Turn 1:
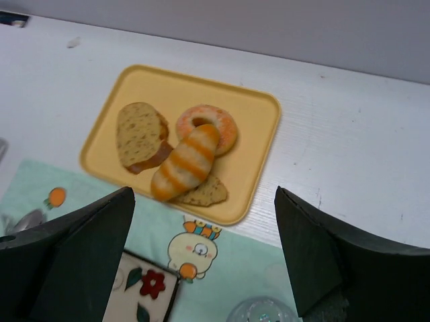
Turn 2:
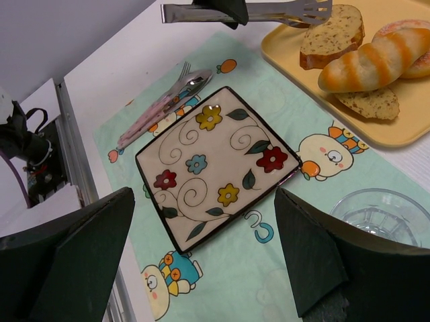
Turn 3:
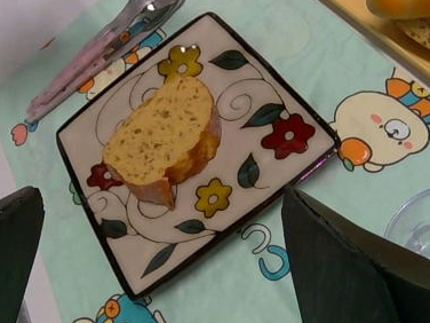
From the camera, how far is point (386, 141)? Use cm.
35.3 centimetres
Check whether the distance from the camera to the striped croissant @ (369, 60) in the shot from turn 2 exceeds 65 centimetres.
no
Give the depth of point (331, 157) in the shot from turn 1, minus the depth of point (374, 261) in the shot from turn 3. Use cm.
29.6 centimetres
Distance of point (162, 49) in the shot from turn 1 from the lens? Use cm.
50.0 centimetres
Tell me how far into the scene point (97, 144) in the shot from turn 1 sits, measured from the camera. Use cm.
46.3 centimetres
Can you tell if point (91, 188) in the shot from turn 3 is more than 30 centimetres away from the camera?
yes
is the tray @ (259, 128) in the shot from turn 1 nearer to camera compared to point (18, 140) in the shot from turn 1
yes
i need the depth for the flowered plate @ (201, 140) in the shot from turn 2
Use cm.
43.9 centimetres
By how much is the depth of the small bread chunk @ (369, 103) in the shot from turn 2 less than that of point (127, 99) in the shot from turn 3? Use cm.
11.3 centimetres
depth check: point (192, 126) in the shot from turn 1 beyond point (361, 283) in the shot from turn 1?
yes
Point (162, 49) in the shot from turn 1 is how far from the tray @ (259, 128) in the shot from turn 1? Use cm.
25.0 centimetres
